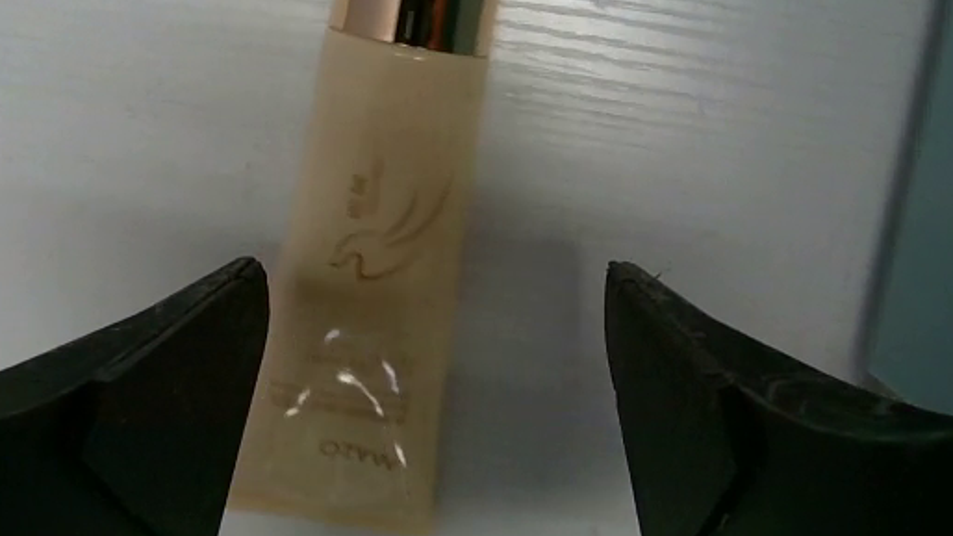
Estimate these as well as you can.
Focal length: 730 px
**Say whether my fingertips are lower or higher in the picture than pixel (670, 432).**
higher

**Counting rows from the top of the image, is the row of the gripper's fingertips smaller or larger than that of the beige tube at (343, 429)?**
smaller

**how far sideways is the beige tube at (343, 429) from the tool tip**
0.022 m left

